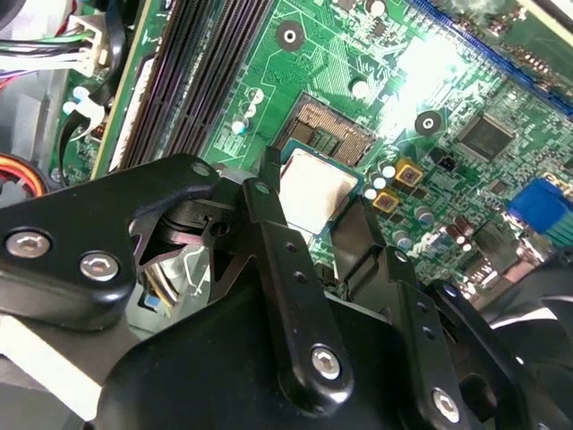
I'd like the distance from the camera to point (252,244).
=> About 9.2 centimetres
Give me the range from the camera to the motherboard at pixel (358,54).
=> About 15.2 centimetres
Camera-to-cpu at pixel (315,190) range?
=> About 15.1 centimetres
